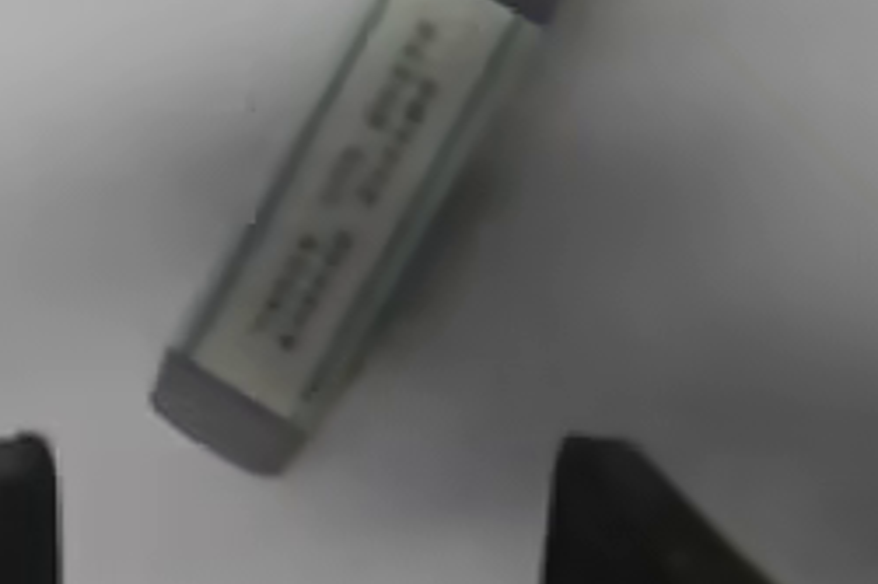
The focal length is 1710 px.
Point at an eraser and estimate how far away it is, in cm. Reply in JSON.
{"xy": [376, 152], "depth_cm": 15.2}
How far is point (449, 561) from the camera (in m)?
0.17
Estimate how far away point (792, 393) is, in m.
0.16
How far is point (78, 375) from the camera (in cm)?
17.5
